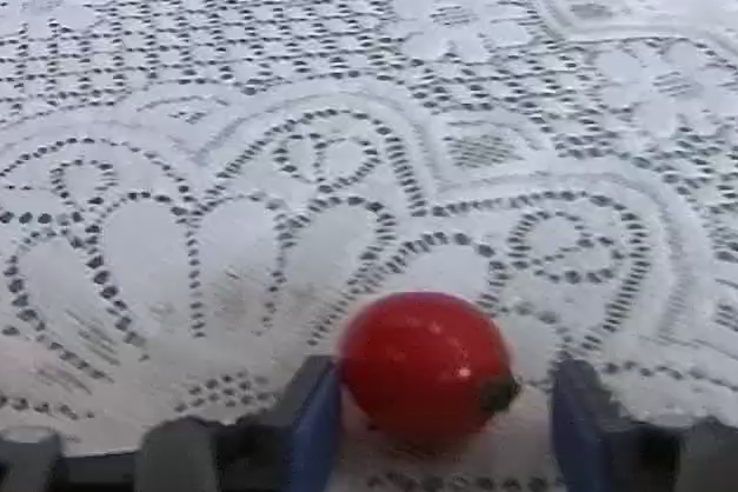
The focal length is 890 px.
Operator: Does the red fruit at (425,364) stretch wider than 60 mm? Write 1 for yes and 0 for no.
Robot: 0
